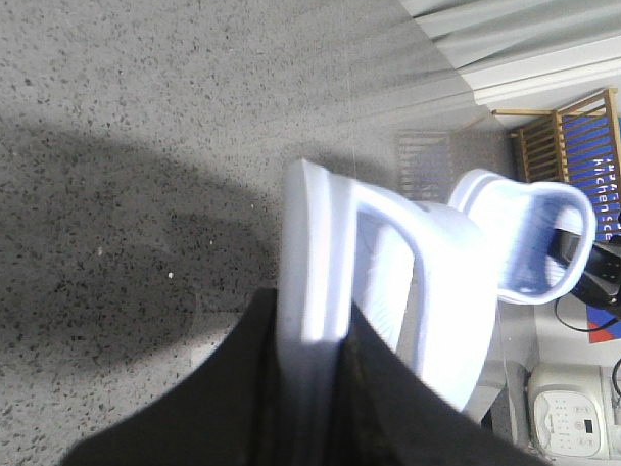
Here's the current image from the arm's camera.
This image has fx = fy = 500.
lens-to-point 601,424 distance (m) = 1.224
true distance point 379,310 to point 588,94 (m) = 1.533
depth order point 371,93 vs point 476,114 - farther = point 476,114
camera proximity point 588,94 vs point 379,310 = point 379,310
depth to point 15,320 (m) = 0.201
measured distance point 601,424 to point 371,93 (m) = 1.081
